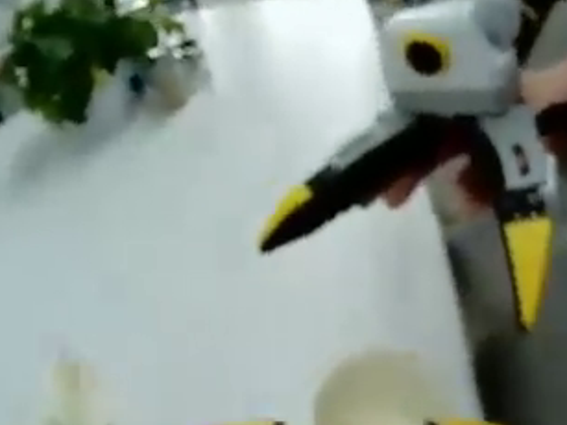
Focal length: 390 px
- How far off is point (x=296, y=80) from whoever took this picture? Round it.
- 76 centimeters.
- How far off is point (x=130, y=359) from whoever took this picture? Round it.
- 33 centimeters.
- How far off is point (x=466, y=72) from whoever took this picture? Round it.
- 19 centimeters.
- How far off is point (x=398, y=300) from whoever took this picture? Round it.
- 33 centimeters.
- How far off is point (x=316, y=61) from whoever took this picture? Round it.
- 84 centimeters.
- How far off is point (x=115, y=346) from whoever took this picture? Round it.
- 34 centimeters.
